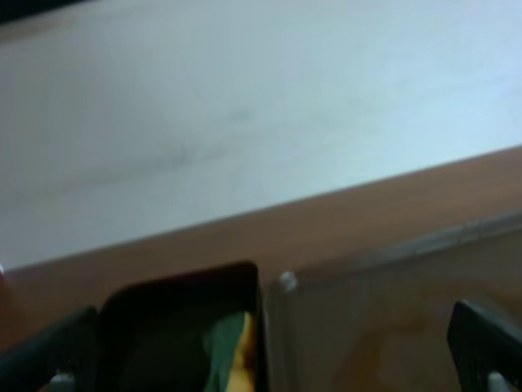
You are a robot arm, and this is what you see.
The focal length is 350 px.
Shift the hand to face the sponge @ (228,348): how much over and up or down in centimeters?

left by 4.4; down by 18.7

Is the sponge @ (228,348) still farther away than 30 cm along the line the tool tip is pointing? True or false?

False.

